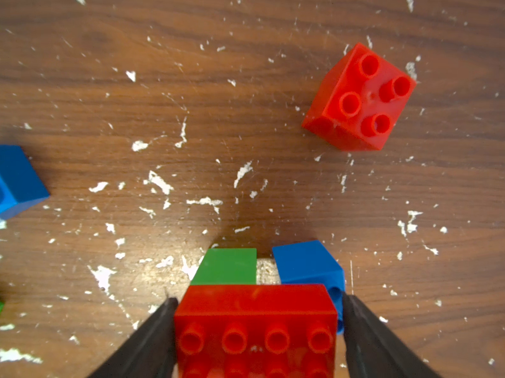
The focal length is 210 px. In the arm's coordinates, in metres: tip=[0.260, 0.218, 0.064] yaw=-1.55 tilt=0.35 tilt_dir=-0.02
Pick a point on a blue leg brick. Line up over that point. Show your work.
Blue leg brick: pixel (307, 264)
Where the gripper would land: (255, 311)
Offset right in the image ≈ 0.027 m
Offset up in the image ≈ 0.011 m
Image right, in the arm's axes = (cos(yaw), sin(yaw)) = (cos(-1.55), sin(-1.55)) = (0.021, -1.000)
Image up, in the arm's axes = (-sin(yaw), cos(yaw)) = (1.000, 0.021)
Move = offset right × image right + offset up × image up = 0.027 × (0.021, -1.000) + 0.011 × (1.000, 0.021) = (0.012, -0.027) m
New position = tip + move = (0.260, 0.218) + (0.012, -0.027) = (0.272, 0.191) m
Length of the move = √(0.012² + (-0.027)²) = 0.030 m
Lined up before moving (within 0.02 m)? 0.030 ≥ 0.02, so no
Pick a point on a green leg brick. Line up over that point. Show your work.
Green leg brick: pixel (228, 266)
Where the gripper would land: (255, 311)
Offset right in the image ≈ -0.013 m
Offset up in the image ≈ 0.011 m
Image right, in the arm's axes = (cos(yaw), sin(yaw)) = (cos(-1.55), sin(-1.55)) = (0.021, -1.000)
Image up, in the arm's axes = (-sin(yaw), cos(yaw)) = (1.000, 0.021)
Move = offset right × image right + offset up × image up = -0.013 × (0.021, -1.000) + 0.011 × (1.000, 0.021) = (0.011, 0.013) m
New position = tip + move = (0.260, 0.218) + (0.011, 0.013) = (0.271, 0.231) m
Length of the move = √(0.011² + 0.013²) = 0.017 m
Lined up before moving (within 0.02 m)? 0.017 < 0.02, so yes
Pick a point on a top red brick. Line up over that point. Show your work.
Top red brick: pixel (366, 89)
Where the gripper would land: (255, 311)
Offset right in the image ≈ 0.047 m
Offset up in the image ≈ 0.091 m
Image right, in the arm's axes = (cos(yaw), sin(yaw)) = (cos(-1.55), sin(-1.55)) = (0.021, -1.000)
Image up, in the arm's axes = (-sin(yaw), cos(yaw)) = (1.000, 0.021)
Move = offset right × image right + offset up × image up = 0.047 × (0.021, -1.000) + 0.091 × (1.000, 0.021) = (0.092, -0.045) m
New position = tip + move = (0.260, 0.218) + (0.092, -0.045) = (0.352, 0.173) m
Length of the move = √(0.092² + (-0.045)²) = 0.102 m
Lined up before moving (within 0.02 m)? 0.102 ≥ 0.02, so no
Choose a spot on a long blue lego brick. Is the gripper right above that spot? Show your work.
Long blue lego brick: pixel (3, 189)
Where the gripper would land: (255, 311)
Offset right in the image ≈ -0.127 m
Offset up in the image ≈ 0.047 m
Image right, in the arm's axes = (cos(yaw), sin(yaw)) = (cos(-1.55), sin(-1.55)) = (0.021, -1.000)
Image up, in the arm's axes = (-sin(yaw), cos(yaw)) = (1.000, 0.021)
Move = offset right × image right + offset up × image up = -0.127 × (0.021, -1.000) + 0.047 × (1.000, 0.021) = (0.044, 0.128) m
New position = tip + move = (0.260, 0.218) + (0.044, 0.128) = (0.304, 0.346) m
Length of the move = √(0.044² + 0.128²) = 0.135 m
Lined up (within 0.02 m)? 0.135 ≥ 0.02, so no
